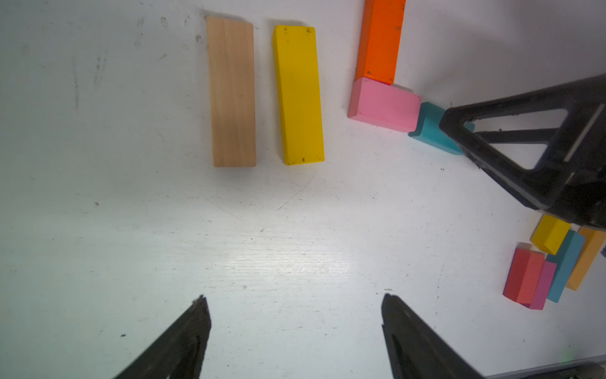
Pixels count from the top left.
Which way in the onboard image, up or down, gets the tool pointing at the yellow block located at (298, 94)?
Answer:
Up.
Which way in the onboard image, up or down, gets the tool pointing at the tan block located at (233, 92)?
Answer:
Up.
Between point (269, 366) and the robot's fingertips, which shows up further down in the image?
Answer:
Point (269, 366).
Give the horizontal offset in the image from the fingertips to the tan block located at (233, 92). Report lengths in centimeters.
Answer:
Left 5 cm.
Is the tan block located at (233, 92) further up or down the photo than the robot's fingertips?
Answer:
Up.
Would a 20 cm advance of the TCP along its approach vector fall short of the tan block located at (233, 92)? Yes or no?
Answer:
No.
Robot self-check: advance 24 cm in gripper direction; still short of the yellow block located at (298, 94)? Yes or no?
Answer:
No.
